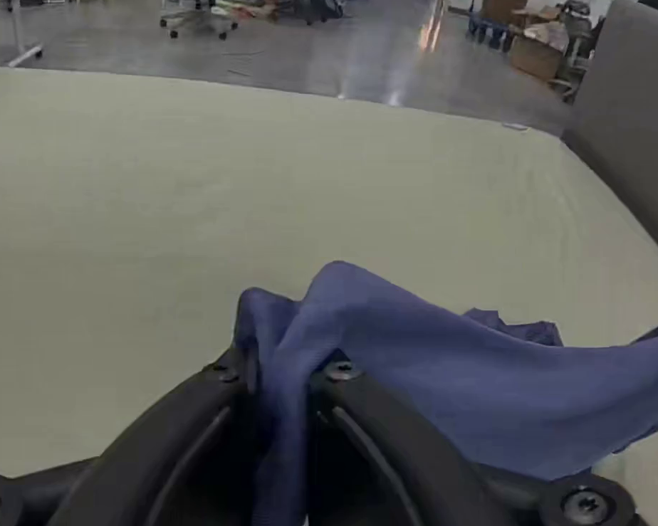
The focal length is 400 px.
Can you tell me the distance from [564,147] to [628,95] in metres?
0.30

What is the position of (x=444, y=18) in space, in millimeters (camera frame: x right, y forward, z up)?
(1941, 5433, 3710)

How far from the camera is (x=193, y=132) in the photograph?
0.81 metres

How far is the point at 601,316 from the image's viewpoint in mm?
654

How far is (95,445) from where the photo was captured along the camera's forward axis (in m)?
0.36

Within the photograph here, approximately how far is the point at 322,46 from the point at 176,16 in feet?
4.27

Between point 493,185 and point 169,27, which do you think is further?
point 169,27

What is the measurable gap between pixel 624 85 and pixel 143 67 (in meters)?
2.55

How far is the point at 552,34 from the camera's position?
3.45 meters

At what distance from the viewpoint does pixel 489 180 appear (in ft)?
2.99

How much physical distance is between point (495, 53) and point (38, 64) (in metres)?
5.04

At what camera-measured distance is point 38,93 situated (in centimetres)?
80.2

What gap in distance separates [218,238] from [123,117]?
1.496 feet

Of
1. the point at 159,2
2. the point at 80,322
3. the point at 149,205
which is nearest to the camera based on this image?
the point at 80,322

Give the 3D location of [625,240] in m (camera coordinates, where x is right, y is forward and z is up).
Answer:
(0.732, 0.846, 0.010)

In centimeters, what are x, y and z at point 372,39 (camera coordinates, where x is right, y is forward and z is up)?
(48.5, 361.1, 219.8)

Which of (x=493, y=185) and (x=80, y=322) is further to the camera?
(x=493, y=185)

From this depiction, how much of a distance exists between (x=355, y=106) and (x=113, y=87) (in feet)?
2.21

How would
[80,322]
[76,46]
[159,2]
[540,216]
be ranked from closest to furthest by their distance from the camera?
1. [80,322]
2. [540,216]
3. [76,46]
4. [159,2]

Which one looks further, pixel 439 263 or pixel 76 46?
pixel 76 46

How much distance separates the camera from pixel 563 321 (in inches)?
24.85

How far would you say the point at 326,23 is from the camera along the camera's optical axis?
3767mm

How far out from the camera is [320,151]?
851 millimetres
